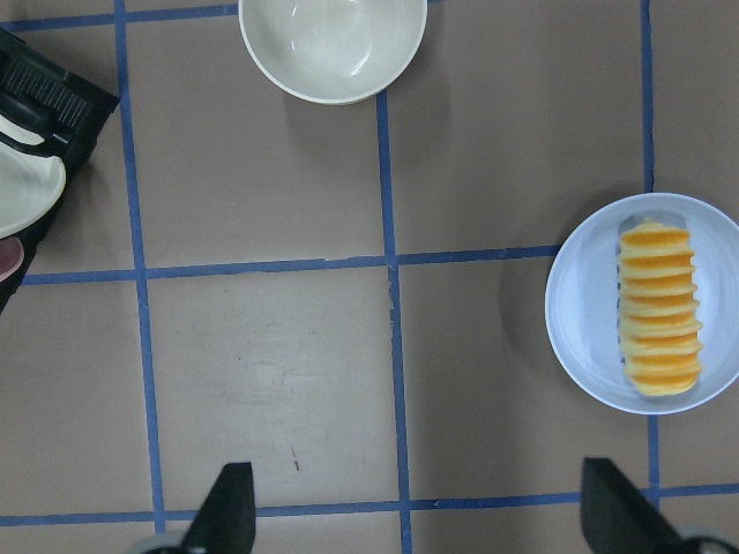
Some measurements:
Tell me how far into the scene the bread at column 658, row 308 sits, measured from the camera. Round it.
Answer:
0.46 metres or so.
